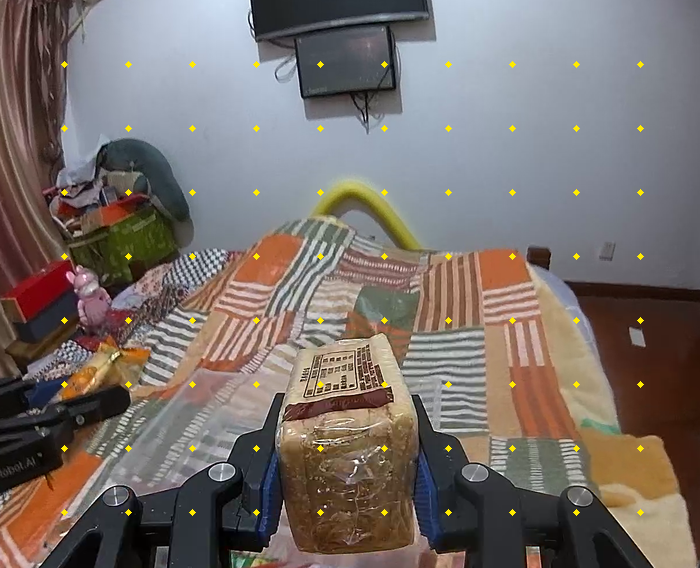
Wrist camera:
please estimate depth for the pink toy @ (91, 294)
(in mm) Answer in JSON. {"estimate_mm": 933}
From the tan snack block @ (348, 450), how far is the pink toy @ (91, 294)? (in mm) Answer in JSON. {"estimate_mm": 1183}
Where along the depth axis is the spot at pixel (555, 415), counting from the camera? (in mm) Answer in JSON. {"estimate_mm": 317}
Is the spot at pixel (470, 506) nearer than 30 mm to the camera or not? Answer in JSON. {"estimate": false}
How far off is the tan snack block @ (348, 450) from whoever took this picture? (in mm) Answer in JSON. {"estimate_mm": 89}
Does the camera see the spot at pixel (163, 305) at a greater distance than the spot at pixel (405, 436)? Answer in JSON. {"estimate": true}
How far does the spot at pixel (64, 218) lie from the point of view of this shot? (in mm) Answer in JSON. {"estimate_mm": 1401}
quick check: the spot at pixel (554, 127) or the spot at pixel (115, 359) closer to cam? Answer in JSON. {"estimate": "spot at pixel (115, 359)"}
